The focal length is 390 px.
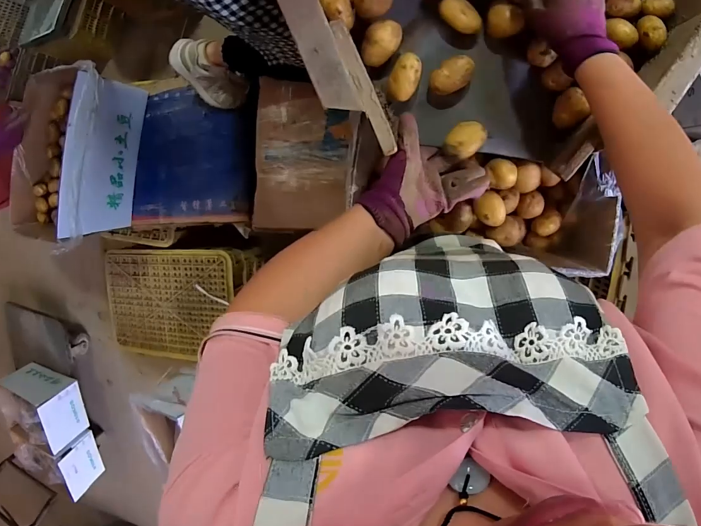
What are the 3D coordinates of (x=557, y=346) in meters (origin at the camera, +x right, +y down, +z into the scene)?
(0.118, 0.049, 0.198)

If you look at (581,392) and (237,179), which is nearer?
(581,392)

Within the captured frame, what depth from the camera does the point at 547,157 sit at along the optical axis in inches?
18.15

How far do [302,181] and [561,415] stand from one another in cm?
78.5

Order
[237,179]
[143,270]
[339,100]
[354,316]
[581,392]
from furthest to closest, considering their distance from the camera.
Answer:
[143,270], [237,179], [339,100], [354,316], [581,392]

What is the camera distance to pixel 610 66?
265mm

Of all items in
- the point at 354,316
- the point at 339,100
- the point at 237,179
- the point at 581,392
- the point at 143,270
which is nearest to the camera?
the point at 581,392

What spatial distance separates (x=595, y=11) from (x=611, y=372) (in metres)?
0.347

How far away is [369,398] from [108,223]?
39.30 inches

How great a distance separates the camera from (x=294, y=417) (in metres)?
0.201

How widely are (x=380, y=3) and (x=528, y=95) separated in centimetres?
22.7

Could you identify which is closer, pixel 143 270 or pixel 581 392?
pixel 581 392

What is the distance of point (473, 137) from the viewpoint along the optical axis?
0.440 m

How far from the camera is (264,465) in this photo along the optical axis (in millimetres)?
183

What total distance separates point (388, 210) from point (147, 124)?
894 mm

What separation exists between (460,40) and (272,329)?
0.401 meters

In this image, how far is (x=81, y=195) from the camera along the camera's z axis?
783 millimetres

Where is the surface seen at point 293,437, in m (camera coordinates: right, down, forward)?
(-0.032, 0.092, 0.192)

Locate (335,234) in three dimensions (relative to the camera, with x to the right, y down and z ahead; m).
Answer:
(-0.015, -0.027, 0.377)

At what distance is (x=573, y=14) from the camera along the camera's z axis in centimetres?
28.0

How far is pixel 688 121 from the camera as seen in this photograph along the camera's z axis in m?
0.512

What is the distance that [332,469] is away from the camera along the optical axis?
0.176 m

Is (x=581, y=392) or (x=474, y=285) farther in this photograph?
(x=474, y=285)
